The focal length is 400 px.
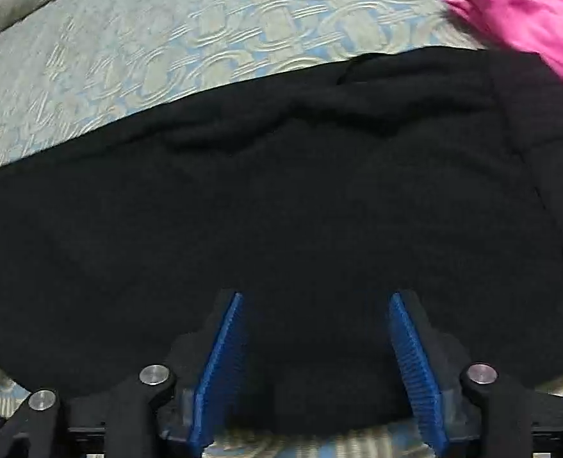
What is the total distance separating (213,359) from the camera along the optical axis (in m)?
0.089

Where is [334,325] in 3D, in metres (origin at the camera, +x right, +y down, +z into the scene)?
(0.023, 0.042, 0.168)

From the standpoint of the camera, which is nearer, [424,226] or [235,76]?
[424,226]

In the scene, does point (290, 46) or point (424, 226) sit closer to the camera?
point (424, 226)

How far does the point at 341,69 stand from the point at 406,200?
0.096 m

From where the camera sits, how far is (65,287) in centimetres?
23.0

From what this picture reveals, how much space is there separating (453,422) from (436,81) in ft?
0.604

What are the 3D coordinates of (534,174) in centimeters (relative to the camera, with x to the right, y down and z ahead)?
(12.2, -2.5, 16.1)

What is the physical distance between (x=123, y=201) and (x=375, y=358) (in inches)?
7.14

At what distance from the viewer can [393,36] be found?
25.2 cm

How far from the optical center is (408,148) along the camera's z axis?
19.0cm

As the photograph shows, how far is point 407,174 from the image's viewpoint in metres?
0.184

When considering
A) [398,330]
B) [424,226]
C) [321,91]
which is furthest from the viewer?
[321,91]

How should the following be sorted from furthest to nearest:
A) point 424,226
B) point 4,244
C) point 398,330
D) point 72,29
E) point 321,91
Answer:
point 72,29 → point 4,244 → point 321,91 → point 424,226 → point 398,330

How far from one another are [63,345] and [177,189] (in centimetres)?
12.2

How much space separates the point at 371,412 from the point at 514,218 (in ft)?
0.349

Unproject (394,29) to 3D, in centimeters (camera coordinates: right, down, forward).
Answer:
(8.2, -14.7, 25.6)

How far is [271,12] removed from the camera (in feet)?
1.038

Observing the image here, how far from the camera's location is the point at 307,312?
0.173 meters

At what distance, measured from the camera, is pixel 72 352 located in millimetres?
202

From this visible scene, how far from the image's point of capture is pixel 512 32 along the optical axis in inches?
7.83

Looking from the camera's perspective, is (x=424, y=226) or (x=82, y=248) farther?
(x=82, y=248)

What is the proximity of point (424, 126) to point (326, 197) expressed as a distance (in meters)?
0.064
